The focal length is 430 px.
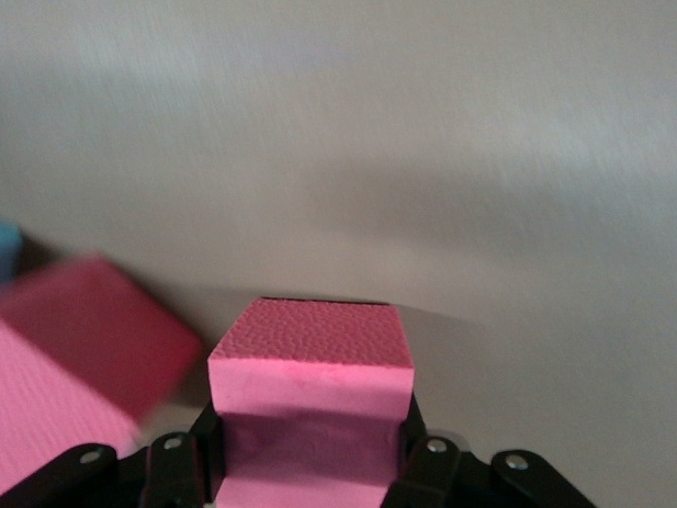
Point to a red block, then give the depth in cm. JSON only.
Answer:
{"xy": [98, 331], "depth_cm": 14.9}

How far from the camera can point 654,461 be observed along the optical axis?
200mm

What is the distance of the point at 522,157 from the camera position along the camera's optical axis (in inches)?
6.48

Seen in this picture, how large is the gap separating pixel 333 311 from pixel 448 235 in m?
0.056

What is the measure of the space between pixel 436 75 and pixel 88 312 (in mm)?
154

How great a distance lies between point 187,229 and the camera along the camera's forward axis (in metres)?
0.176

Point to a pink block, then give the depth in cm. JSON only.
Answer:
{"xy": [311, 347], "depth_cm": 13.1}

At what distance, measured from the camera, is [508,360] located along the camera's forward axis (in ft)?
0.617

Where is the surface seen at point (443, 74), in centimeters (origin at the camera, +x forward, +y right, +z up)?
(15.8, 3.9, 6.7)

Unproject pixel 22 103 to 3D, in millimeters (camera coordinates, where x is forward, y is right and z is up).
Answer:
(165, -122, 58)

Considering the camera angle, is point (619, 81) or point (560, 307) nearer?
point (619, 81)

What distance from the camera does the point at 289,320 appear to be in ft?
0.501

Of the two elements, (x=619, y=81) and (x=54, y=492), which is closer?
(x=54, y=492)

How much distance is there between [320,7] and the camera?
0.153 m

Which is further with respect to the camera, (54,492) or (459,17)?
(459,17)

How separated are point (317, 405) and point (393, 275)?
7.2 centimetres

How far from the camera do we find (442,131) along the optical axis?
163 millimetres

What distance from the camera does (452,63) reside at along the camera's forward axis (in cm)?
15.7
